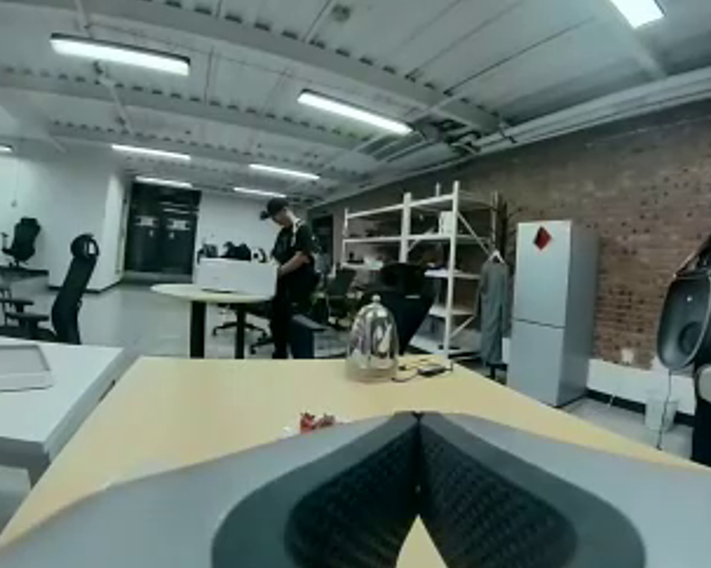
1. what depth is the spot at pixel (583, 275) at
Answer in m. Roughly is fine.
2.5
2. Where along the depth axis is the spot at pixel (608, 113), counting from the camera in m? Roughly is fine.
2.3
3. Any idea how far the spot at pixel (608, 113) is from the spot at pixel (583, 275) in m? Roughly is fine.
1.4
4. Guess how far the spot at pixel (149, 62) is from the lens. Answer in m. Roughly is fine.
2.3
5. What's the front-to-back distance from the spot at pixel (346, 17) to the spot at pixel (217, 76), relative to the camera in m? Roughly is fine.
1.1
